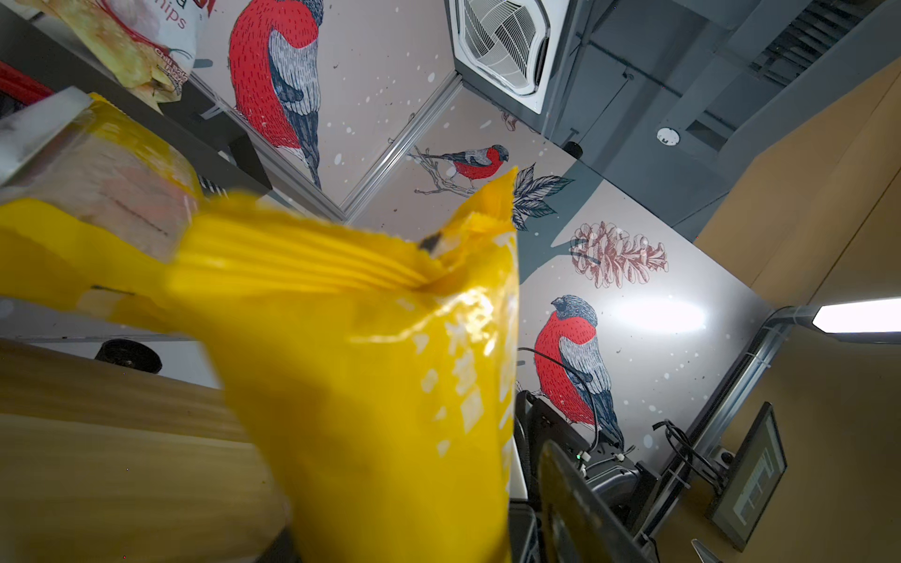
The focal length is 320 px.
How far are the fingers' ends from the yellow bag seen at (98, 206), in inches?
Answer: 6.0 inches.
